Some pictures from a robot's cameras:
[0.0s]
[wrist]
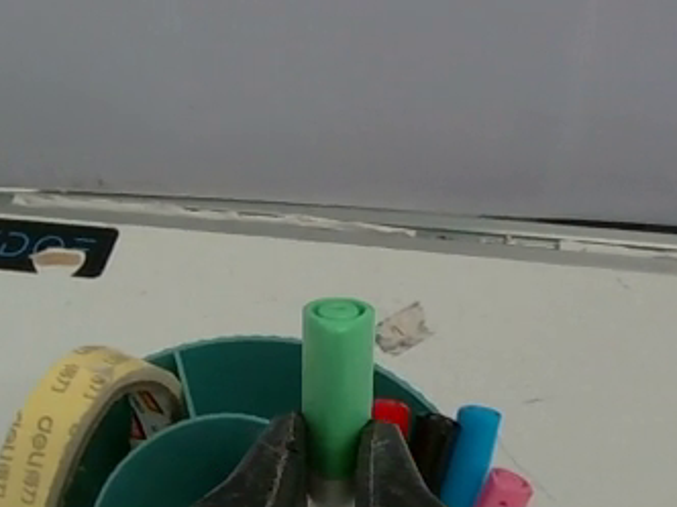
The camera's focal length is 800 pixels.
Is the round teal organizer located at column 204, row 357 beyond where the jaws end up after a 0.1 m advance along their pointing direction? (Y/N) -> N.
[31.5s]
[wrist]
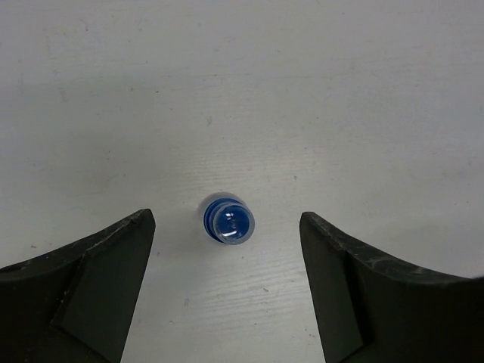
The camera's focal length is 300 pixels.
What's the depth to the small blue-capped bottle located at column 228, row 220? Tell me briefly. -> Depth: 0.122 m.
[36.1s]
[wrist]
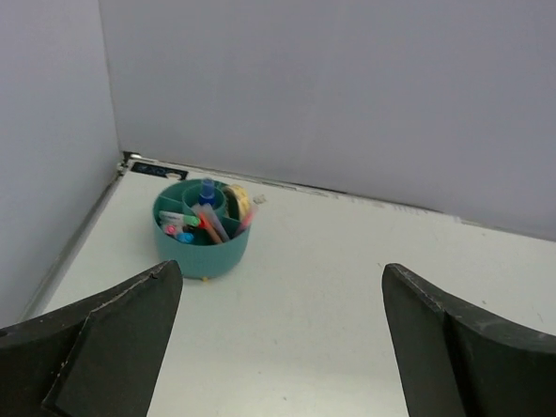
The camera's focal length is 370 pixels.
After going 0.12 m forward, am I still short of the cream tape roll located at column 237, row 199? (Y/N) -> Y.
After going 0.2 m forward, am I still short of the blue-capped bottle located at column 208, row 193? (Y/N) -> Y.
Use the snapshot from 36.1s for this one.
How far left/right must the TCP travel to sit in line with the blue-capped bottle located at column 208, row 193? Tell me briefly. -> Approximately 0.119 m to the left.
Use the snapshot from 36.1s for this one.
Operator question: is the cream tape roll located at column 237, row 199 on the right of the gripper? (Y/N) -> N.
